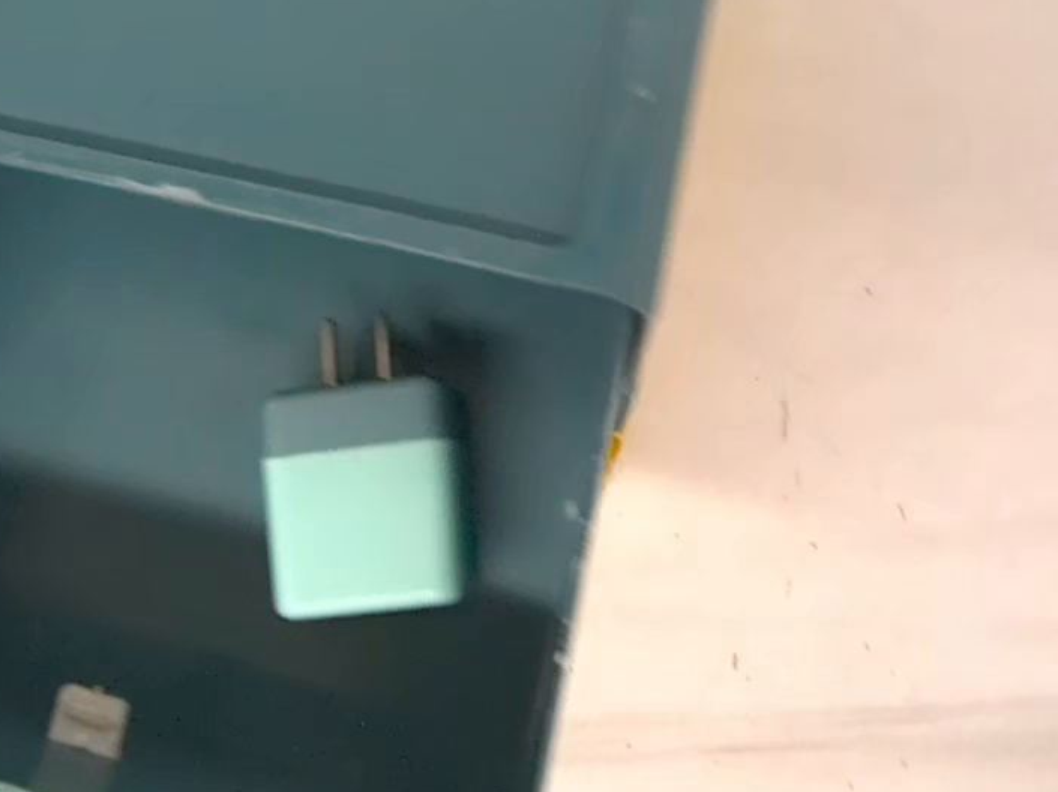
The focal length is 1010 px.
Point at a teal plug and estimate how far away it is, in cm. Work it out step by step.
Position in the image: (359, 444)
Opposite edges: (263, 474), (462, 460)
Apparent span = √((462 - 263)² + (474 - 460)²) = 199 px
True span ≈ 4.2 cm
Depth = focal length × true span / apparent span = 1010 × 4.2 / 199 = 21.3 cm
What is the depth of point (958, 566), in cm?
37.4
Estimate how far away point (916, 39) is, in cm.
42.7
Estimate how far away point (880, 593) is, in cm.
37.4
